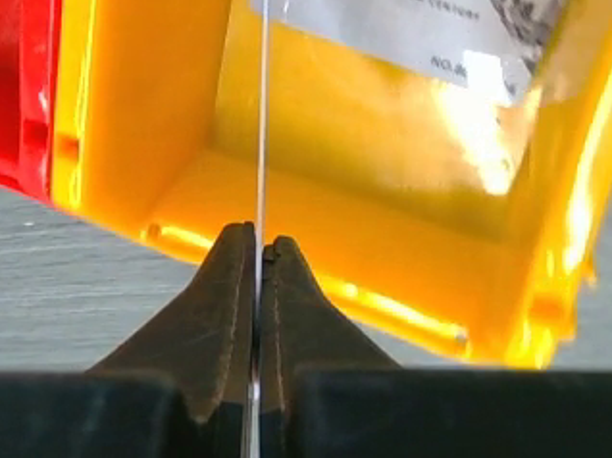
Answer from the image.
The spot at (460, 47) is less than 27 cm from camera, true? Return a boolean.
true

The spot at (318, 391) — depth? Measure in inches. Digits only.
1.5

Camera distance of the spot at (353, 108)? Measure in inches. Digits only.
9.1

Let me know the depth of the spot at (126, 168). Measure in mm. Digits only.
197

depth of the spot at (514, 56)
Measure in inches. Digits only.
8.3

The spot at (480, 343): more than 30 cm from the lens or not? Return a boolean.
false

